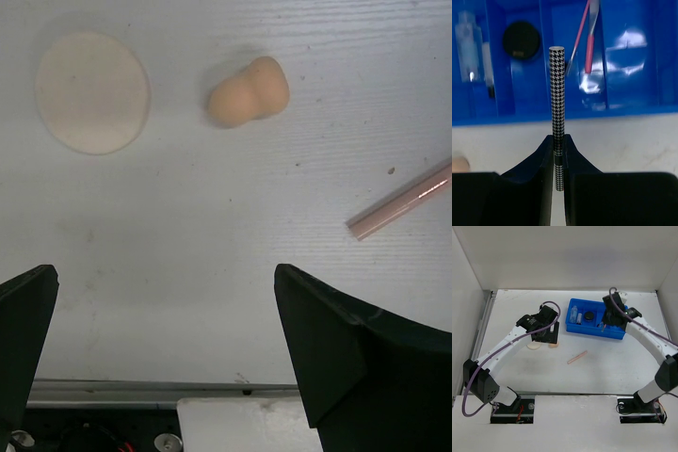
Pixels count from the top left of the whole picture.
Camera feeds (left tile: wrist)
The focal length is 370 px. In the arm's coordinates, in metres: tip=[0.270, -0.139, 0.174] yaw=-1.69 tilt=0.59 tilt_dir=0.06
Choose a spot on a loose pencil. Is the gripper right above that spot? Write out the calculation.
Loose pencil: at (415, 194)
Spot straight below the gripper: (193, 191)
Offset right in the picture: about 0.172 m
Offset up in the picture: about 0.001 m
Picture right, in the arm's axes = (cos(yaw), sin(yaw)) = (cos(-1.69), sin(-1.69)) = (-0.119, -0.993)
Picture up, in the arm's axes = (-sin(yaw), cos(yaw)) = (0.993, -0.119)
Move = offset right * picture right + offset up * picture up = 0.172 * (-0.119, -0.993) + 0.001 * (0.993, -0.119) = (-0.019, -0.171) m
Target = tip + move = (0.270, -0.139) + (-0.019, -0.171) = (0.251, -0.310) m
Length of the move = sqrt((-0.019)^2 + (-0.171)^2) = 0.172 m
Lined up (within 0.02 m)? 0.172 >= 0.02, so no
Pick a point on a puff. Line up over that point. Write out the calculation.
Puff: at (92, 91)
Spot straight below the gripper: (193, 191)
Offset right in the picture: about -0.075 m
Offset up in the picture: about 0.078 m
Picture right, in the arm's axes = (cos(yaw), sin(yaw)) = (cos(-1.69), sin(-1.69)) = (-0.119, -0.993)
Picture up, in the arm's axes = (-sin(yaw), cos(yaw)) = (0.993, -0.119)
Move = offset right * picture right + offset up * picture up = -0.075 * (-0.119, -0.993) + 0.078 * (0.993, -0.119) = (0.086, 0.065) m
Target = tip + move = (0.270, -0.139) + (0.086, 0.065) = (0.356, -0.074) m
Length of the move = sqrt(0.086^2 + 0.065^2) = 0.108 m
Lined up to begin with (within 0.02 m)? 0.108 >= 0.02, so no
